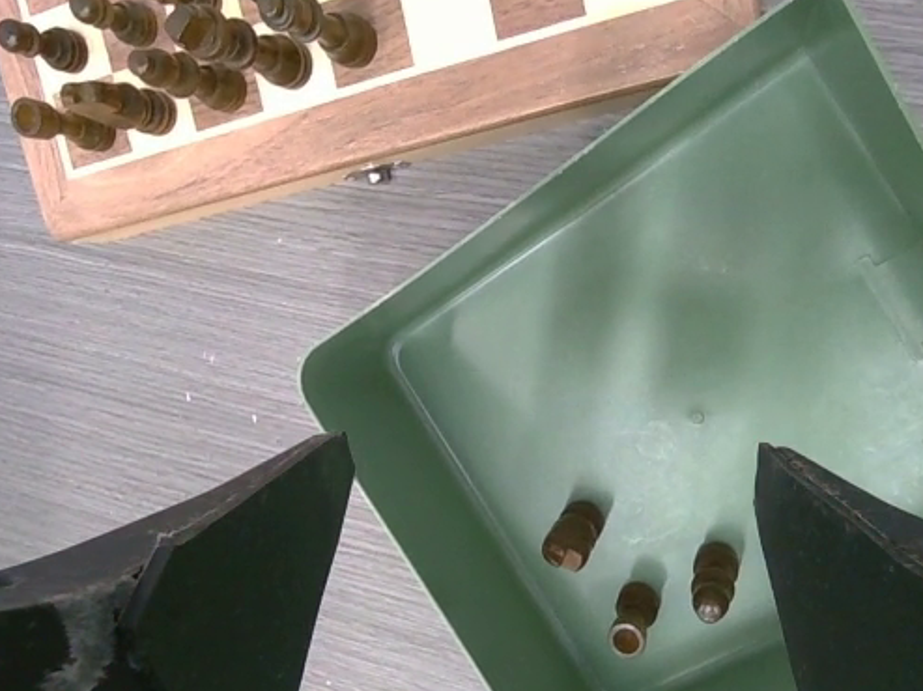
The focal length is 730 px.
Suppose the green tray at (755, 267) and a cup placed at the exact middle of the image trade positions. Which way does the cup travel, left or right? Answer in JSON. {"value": "right"}
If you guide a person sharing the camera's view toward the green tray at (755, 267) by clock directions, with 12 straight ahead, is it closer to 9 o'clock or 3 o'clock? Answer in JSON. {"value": "3 o'clock"}
